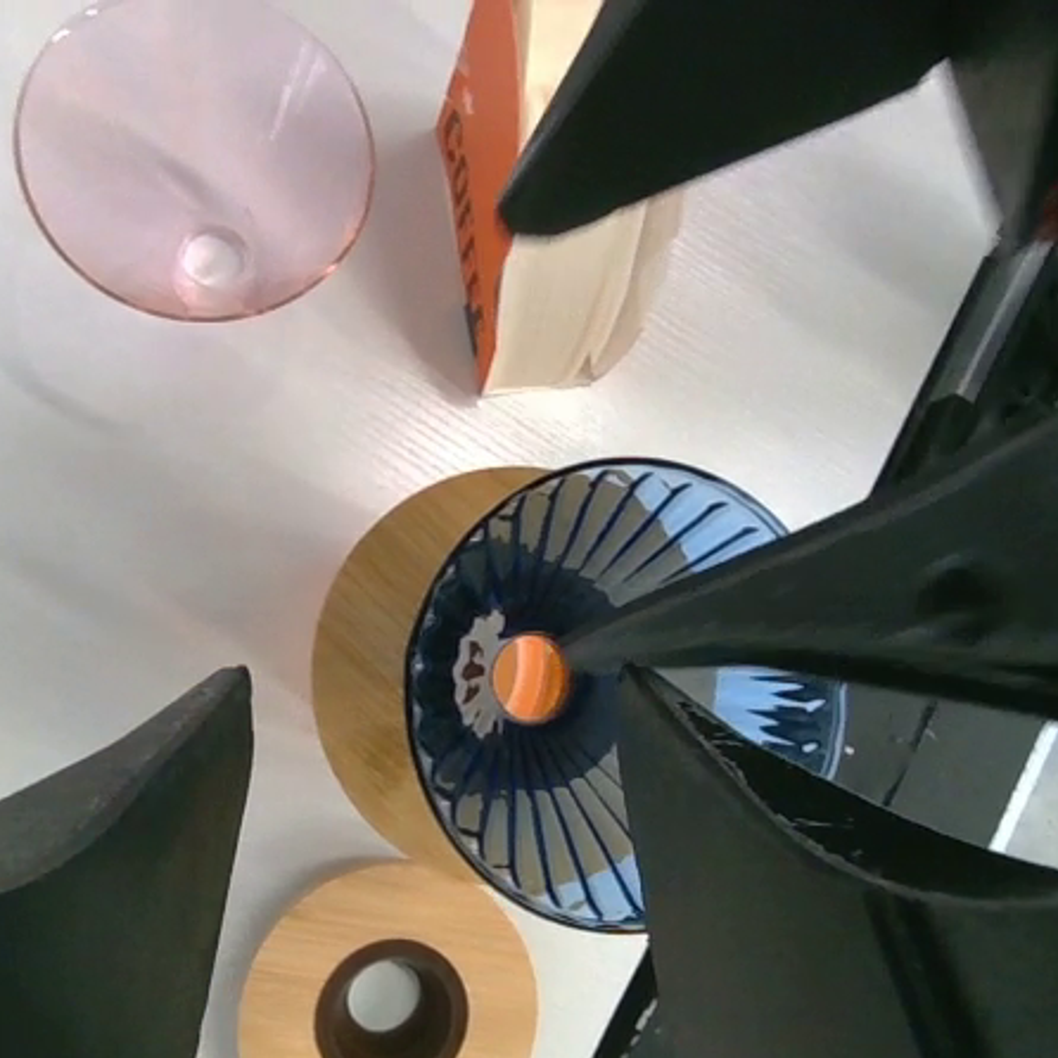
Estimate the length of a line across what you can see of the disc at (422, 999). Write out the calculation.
True size ≈ 11.7 cm
Endpoints: (243, 999), (534, 999)
Size in the image = 534 - 243 = 291 px
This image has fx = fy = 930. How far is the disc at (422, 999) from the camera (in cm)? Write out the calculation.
Depth = focal length · true size / size in the image = 930 · 11.7 / 291 = 37.4 cm
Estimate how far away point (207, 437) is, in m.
0.391
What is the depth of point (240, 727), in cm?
14.6
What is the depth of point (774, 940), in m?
0.082
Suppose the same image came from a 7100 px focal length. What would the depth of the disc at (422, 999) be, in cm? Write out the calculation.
Depth = focal length · true size / size in the image = 7100 · 11.7 / 291 = 285.5 cm
